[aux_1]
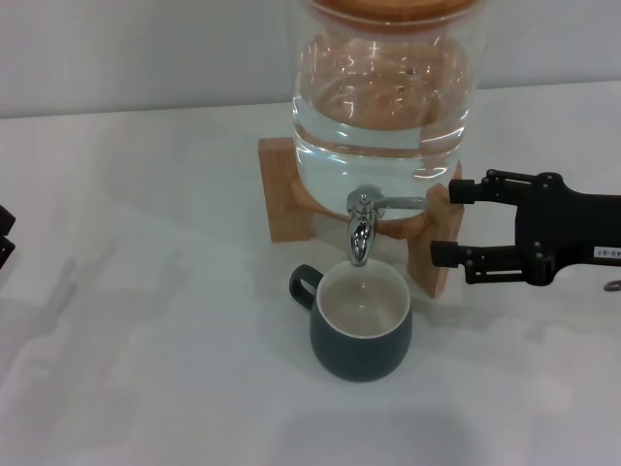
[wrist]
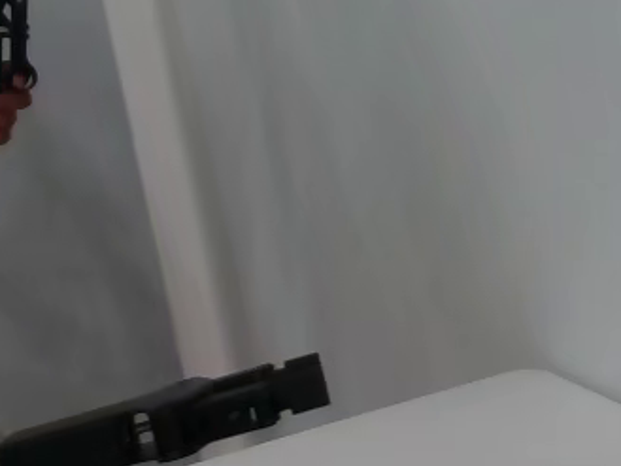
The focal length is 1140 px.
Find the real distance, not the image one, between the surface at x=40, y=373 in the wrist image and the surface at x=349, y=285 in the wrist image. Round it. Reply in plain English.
roughly 2 feet
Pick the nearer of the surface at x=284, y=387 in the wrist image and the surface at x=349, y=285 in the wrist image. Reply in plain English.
Closer: the surface at x=284, y=387 in the wrist image
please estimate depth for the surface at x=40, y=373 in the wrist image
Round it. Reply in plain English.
Somewhere near 5 feet.
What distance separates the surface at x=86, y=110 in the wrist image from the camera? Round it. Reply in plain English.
Maybe 5 feet.
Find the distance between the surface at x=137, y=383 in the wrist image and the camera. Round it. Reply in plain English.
Close to 5 feet.
